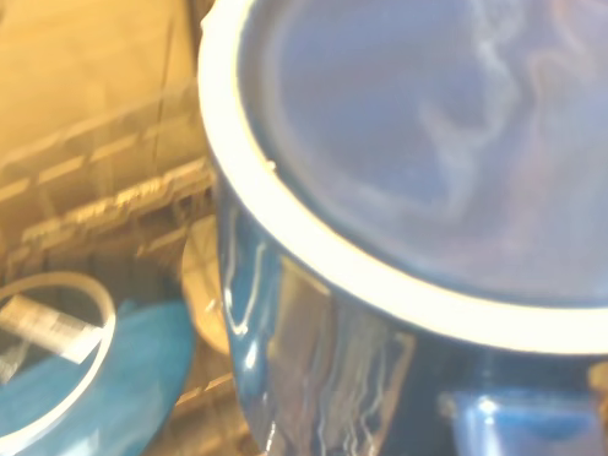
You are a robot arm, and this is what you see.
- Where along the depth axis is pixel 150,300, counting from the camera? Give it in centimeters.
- It's roughly 44.9 centimeters from the lens.
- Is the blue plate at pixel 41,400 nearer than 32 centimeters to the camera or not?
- No
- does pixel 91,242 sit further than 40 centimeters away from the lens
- Yes
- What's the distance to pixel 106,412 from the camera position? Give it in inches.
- Around 15.5 inches.
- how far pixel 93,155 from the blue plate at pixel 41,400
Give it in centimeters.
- Around 14.7 centimeters.
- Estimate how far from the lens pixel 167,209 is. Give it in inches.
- Roughly 20.6 inches from the viewpoint.
